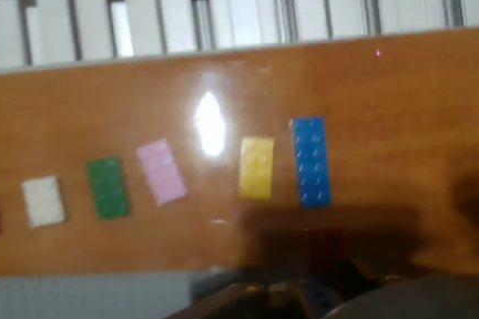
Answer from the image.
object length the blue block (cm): 4.7
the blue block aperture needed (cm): 1.6
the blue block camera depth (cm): 26.3
